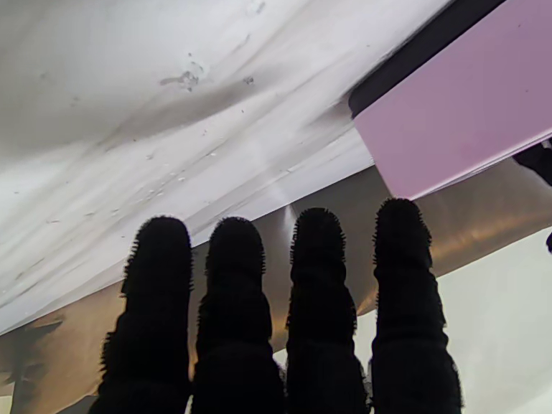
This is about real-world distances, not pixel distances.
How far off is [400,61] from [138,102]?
0.448ft

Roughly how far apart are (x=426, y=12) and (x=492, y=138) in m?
0.070

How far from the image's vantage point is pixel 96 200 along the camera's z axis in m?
0.229

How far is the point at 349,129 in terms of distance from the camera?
0.317m

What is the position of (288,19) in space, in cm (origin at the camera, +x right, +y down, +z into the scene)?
(0.5, -6.8, 14.2)

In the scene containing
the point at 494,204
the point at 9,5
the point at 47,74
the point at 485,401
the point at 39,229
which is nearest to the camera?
the point at 9,5

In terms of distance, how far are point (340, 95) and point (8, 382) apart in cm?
56.4

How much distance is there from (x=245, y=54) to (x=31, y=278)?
0.279 m

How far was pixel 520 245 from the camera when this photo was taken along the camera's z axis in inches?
20.84

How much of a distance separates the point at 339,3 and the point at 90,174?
13.8 centimetres

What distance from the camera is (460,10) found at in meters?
0.179

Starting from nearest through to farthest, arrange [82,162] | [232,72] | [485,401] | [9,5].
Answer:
[9,5] → [232,72] → [82,162] → [485,401]

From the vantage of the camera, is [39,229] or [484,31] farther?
[39,229]

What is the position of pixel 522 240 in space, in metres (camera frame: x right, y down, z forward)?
(0.354, 0.048, 0.530)

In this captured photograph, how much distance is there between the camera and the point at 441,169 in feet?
0.707

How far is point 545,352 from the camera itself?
494 millimetres

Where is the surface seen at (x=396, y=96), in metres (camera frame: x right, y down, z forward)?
(0.068, -0.062, 0.215)

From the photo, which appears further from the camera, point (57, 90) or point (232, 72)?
point (232, 72)

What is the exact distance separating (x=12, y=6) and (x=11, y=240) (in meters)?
0.175

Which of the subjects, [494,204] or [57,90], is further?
[494,204]

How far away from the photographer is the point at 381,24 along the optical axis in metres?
0.171

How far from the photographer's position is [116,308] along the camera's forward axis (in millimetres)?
543

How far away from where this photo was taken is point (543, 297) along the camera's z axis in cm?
51.1
